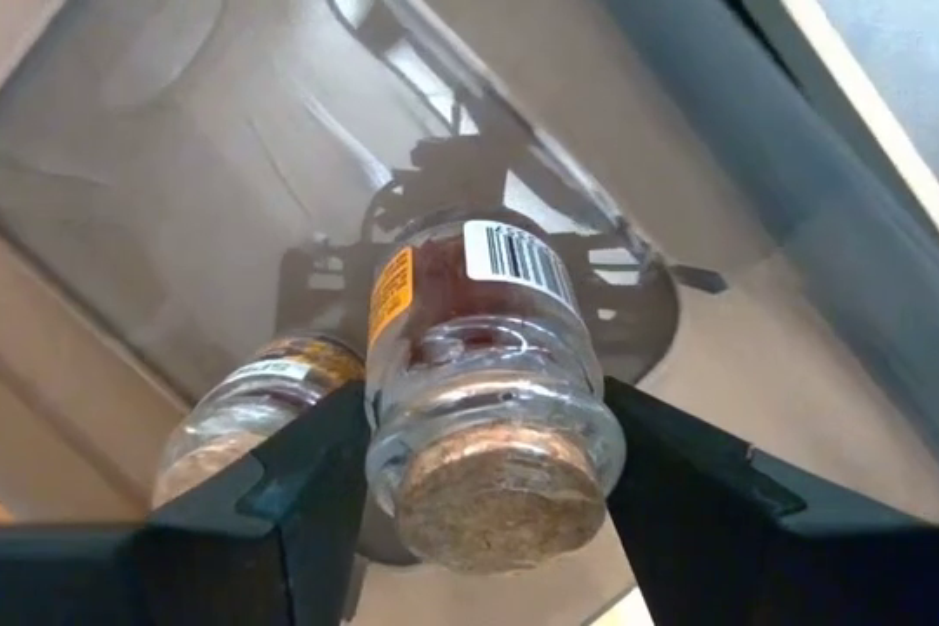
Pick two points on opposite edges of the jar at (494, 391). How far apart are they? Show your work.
Actual span: about 3.9 cm
Edge pixels: (367, 391), (602, 391)
Apparent span = 602 - 367 = 235 px
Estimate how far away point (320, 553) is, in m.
0.074
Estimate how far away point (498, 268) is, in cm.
10.0
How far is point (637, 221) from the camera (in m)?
0.149
